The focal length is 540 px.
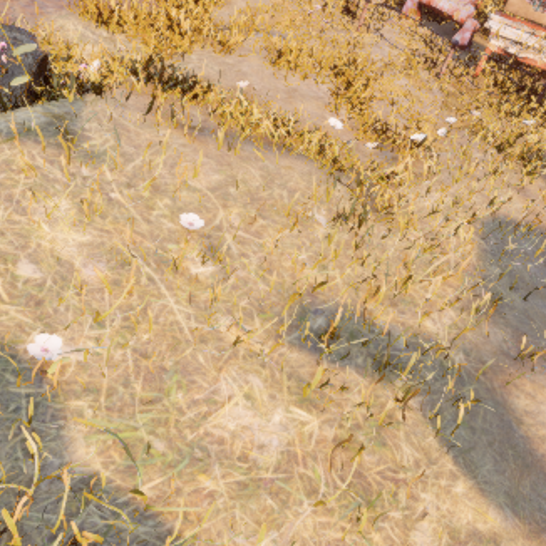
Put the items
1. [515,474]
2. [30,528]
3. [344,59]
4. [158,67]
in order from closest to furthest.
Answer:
[30,528], [515,474], [158,67], [344,59]

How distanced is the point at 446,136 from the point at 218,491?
7.64 m

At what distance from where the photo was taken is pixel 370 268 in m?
5.78

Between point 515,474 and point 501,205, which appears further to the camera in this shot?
point 501,205

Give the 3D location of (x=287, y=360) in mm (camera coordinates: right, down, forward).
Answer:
(137, 747, 4447)

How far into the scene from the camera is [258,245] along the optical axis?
17.3ft

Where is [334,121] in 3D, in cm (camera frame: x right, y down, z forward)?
(93, -217, 789)

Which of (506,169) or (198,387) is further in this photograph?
(506,169)

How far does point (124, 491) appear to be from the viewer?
3.32 metres

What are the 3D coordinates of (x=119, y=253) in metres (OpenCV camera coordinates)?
(-1.28, -0.14, 4.75)

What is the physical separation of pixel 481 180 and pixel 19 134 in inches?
237

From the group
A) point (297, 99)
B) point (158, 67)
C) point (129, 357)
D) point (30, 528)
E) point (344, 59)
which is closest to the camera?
point (30, 528)

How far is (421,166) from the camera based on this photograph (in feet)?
27.6

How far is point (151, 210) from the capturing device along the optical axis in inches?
207

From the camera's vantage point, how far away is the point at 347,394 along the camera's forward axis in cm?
438

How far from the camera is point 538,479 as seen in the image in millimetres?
4313

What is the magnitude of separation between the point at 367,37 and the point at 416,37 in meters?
1.11

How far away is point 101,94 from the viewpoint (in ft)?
21.2

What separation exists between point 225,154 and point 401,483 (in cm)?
414

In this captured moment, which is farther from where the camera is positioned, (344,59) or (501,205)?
(344,59)

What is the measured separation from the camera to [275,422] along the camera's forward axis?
3962mm

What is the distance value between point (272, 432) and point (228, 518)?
0.72 meters

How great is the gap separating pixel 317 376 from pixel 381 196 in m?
3.15
